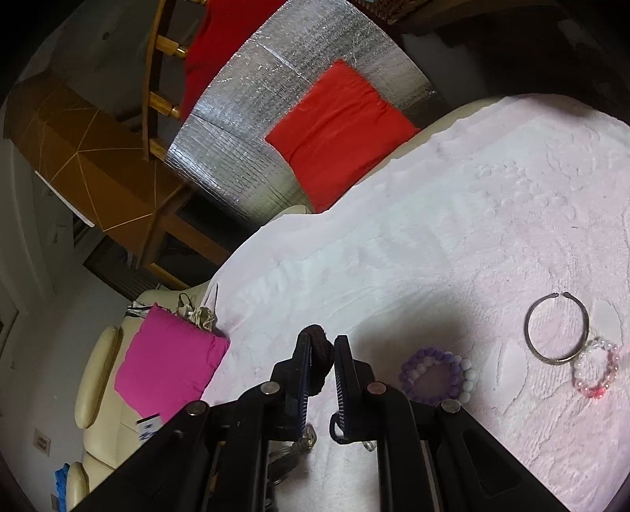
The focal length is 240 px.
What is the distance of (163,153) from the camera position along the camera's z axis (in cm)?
87.4

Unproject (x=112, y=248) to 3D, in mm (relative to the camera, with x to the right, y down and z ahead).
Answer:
(-4072, -579, 3476)

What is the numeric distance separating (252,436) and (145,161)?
1.32 metres

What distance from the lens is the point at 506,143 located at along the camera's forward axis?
0.23 m

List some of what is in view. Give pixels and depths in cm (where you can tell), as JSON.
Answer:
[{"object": "dark scrunchie", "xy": [320, 357], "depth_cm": 12.1}, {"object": "purple bracelet", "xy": [435, 374]}]

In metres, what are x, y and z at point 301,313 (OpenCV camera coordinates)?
(-0.031, 0.062, 0.419)

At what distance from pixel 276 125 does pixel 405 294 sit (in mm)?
789

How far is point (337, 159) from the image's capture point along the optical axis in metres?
0.65

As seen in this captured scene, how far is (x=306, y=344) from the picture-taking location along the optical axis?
117 millimetres

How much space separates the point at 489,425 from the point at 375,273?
240 mm

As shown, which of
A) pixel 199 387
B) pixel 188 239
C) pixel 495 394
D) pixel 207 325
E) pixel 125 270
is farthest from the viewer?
pixel 125 270

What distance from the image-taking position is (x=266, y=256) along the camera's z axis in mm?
632

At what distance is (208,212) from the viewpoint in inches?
40.04

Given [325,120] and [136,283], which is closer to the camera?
[325,120]

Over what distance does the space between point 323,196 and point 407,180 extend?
35.3cm

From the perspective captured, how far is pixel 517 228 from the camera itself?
18.5 cm

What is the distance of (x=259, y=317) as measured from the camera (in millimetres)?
567

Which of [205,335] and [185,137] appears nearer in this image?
[205,335]
